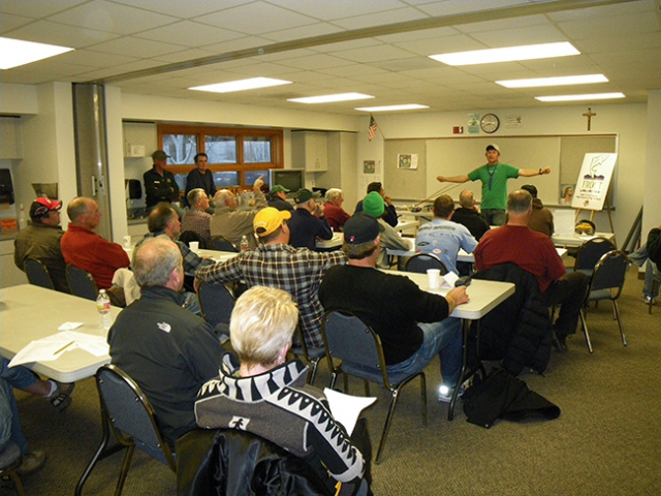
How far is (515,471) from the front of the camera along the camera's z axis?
2.72 meters

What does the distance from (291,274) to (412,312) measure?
0.80 m

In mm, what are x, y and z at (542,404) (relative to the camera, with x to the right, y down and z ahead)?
(1285, 947, 3281)

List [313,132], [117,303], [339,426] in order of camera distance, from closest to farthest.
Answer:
[339,426] < [117,303] < [313,132]

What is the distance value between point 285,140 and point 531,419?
8096 millimetres

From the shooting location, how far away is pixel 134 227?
7426 millimetres

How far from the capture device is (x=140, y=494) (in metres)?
2.59

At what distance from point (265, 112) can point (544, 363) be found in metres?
6.64

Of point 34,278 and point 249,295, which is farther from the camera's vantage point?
point 34,278

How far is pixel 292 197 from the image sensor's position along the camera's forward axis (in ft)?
33.6

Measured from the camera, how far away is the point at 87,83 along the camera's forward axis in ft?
20.4

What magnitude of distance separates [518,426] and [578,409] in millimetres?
484

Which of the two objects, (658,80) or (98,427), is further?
(658,80)

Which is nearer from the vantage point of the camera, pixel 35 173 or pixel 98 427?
pixel 98 427

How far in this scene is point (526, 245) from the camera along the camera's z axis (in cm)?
365

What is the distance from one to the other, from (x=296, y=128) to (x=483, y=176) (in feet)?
12.9

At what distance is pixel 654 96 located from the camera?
23.5ft

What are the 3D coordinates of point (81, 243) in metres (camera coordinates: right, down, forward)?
(-1.85, -0.03, 4.01)

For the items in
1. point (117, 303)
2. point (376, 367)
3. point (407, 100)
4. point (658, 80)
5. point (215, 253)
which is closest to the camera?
point (376, 367)

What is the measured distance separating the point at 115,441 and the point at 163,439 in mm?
1153

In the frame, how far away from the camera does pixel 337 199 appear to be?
698 centimetres

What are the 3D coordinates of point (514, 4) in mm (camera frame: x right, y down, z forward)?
(1121, -1479, 3295)

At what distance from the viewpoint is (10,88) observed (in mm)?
6078
